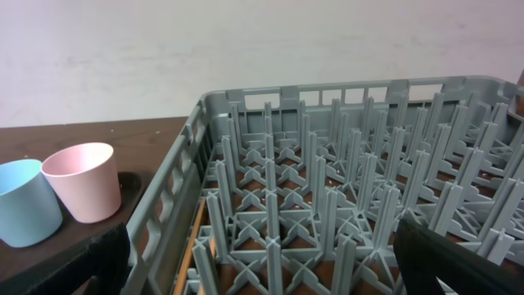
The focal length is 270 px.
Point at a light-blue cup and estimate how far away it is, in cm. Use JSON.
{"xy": [29, 209], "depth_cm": 29.3}
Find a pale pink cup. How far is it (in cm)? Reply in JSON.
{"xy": [88, 189], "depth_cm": 30.6}
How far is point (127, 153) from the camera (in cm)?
49.5
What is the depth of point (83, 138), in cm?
56.5
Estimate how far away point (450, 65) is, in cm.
56.6
